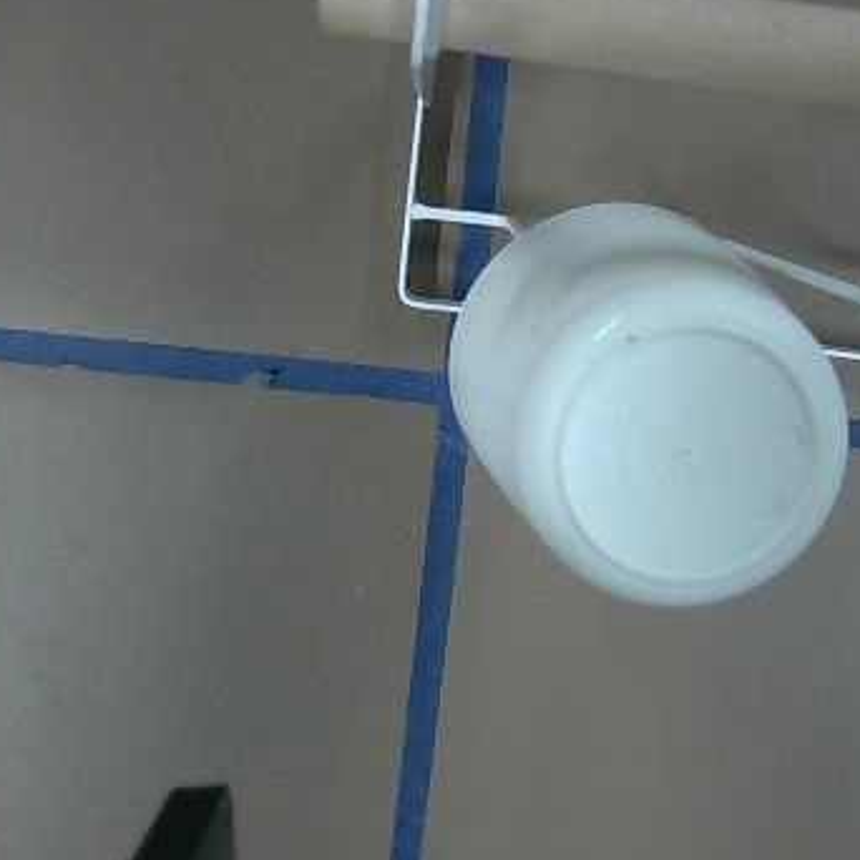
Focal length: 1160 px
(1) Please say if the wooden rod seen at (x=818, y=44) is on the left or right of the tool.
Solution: right
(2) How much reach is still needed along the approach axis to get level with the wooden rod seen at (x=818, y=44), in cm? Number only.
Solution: 1.8
